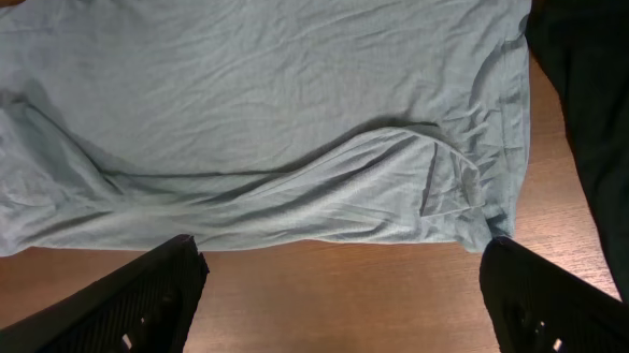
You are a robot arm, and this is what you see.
Prompt: If a hook dragged the dark garment @ (608, 26) horizontally until it reached the nearer side edge of the picture, would it move left or right?
Response: right

Prompt: A card covers exactly one half of the image, right or left. Which half must it be if the part of the dark garment @ (608, 26) is hidden?
Response: right

